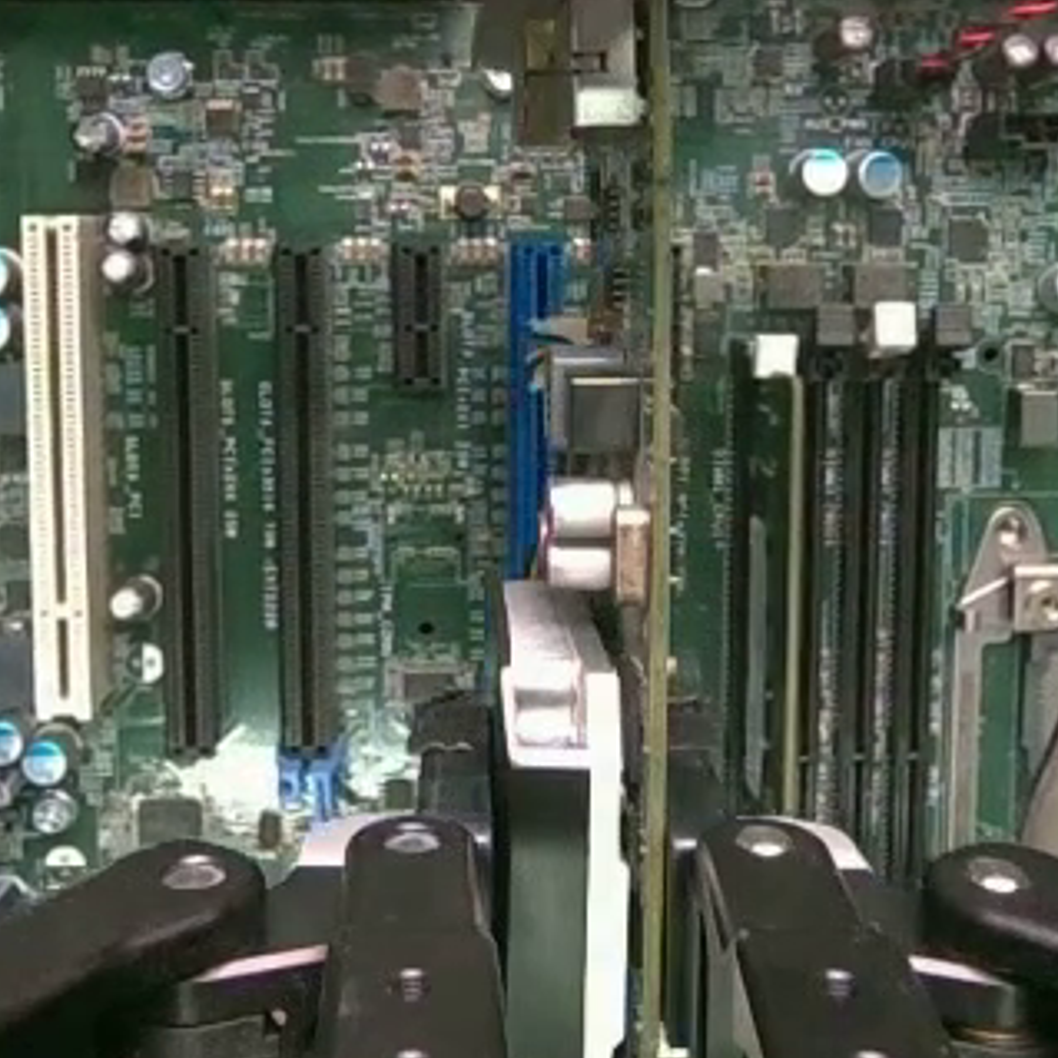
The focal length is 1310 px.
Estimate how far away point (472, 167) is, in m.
0.231
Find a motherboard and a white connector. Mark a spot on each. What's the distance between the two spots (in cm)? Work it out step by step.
Motherboard: pixel (1039, 313), depth ≈ 23.7 cm
White connector: pixel (61, 247), depth ≈ 21.5 cm
Difference in the image plane ≈ 17.1 cm
Depth difference = 23.7 − 21.5 = 2.2 cm
Distance = √(difference in the image plane² + depth difference²) = √(17.1² + 2.2²) = 17.2 cm
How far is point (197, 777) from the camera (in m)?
0.237
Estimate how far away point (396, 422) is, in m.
0.234
